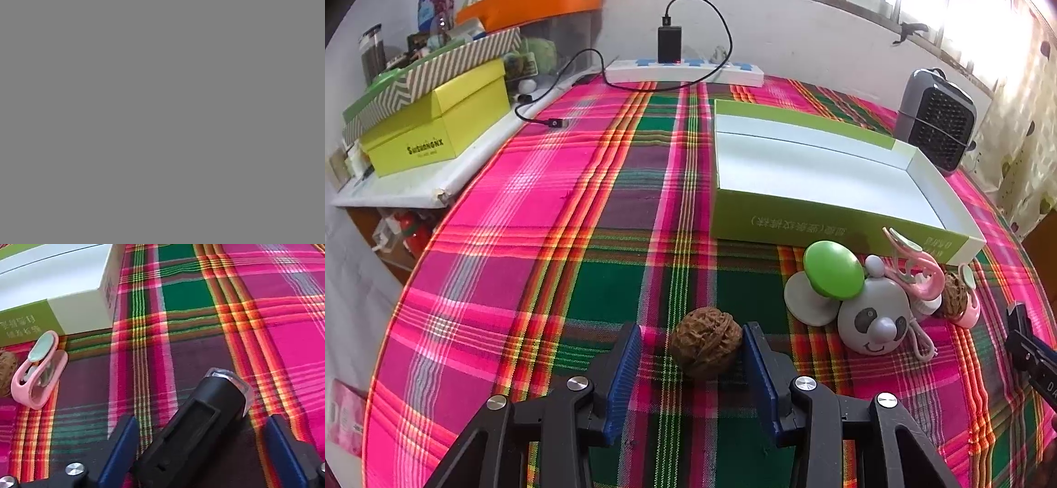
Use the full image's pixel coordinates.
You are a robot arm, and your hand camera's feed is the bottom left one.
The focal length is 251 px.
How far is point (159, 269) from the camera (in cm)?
21.5
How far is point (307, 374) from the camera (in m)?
0.141
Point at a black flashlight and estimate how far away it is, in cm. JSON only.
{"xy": [191, 434], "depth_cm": 10.3}
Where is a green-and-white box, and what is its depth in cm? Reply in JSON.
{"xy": [71, 321], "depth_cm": 15.6}
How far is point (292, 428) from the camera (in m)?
0.120
